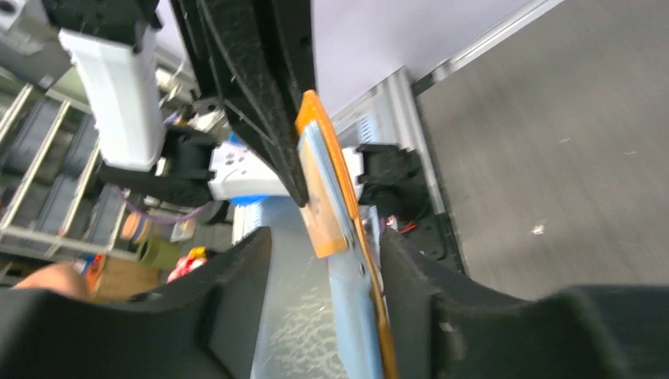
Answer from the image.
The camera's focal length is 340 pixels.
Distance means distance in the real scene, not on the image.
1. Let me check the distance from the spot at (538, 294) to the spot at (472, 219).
12.6 centimetres
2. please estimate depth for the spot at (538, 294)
39.1 centimetres
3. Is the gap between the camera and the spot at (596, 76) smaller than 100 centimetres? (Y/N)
Y
